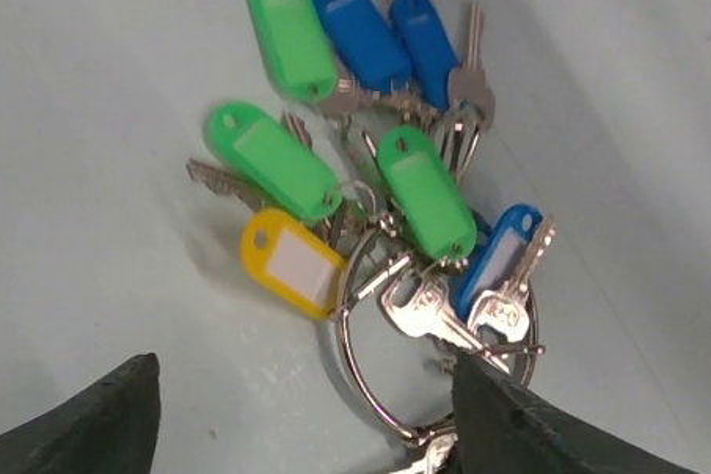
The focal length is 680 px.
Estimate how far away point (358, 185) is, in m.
0.230
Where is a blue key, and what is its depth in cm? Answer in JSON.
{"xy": [369, 49], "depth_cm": 23.5}
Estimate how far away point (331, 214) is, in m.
0.225
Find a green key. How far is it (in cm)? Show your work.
Position in the image: (438, 215)
Endpoints: (395, 130), (459, 258)
Size in the image = √((459 − 395)² + (258 − 130)²) = 143 px
Physical size ≈ 4.8 cm
Distance from the camera = focal length × physical size / size in the image = 680 × 4.8 / 143 = 22.8 cm
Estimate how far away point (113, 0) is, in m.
0.209
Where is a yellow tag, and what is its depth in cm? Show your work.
Position in the image: (291, 262)
Endpoints: (273, 292), (312, 235)
Size in the image = √((312 − 273)² + (292 − 235)²) = 69 px
Physical size ≈ 2.1 cm
Distance from the camera = focal length × physical size / size in the image = 680 × 2.1 / 69 = 20.7 cm
